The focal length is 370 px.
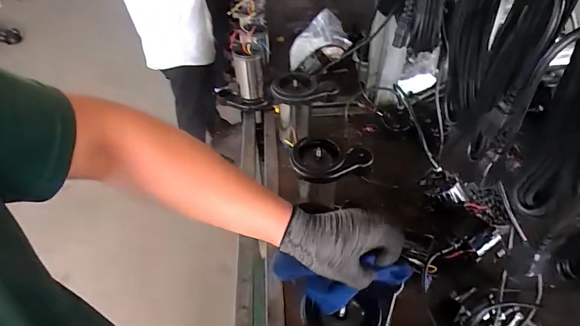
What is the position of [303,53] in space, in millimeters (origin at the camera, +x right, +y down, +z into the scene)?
(48, -388, 1311)

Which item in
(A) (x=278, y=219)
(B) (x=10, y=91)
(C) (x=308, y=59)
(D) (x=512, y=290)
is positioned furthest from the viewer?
(C) (x=308, y=59)

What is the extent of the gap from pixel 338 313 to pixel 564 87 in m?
0.39

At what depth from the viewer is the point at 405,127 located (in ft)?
3.29

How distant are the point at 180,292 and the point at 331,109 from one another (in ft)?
3.18

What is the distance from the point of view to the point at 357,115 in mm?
1147

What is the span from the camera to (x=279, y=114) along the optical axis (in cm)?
113.9

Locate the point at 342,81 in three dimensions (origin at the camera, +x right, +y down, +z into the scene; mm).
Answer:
(191, -299, 1346)

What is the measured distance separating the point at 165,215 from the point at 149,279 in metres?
0.26

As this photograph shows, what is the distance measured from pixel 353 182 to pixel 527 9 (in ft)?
2.00

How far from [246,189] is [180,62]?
1212 mm

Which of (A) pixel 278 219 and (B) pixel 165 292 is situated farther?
(B) pixel 165 292

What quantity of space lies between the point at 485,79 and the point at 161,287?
140.5cm

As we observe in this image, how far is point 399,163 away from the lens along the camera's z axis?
962 millimetres

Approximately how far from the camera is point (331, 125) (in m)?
1.13

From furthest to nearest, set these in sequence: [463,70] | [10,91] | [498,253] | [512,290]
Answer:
1. [498,253]
2. [512,290]
3. [463,70]
4. [10,91]

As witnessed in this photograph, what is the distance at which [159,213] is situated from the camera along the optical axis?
1.56 m

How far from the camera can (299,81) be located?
0.97m

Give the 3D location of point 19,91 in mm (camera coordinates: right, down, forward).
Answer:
(-232, -61, 316)

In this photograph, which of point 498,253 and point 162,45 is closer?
point 498,253

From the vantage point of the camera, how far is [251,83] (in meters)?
1.10

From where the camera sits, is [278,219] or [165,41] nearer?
[278,219]

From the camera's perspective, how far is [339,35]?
1.30 metres
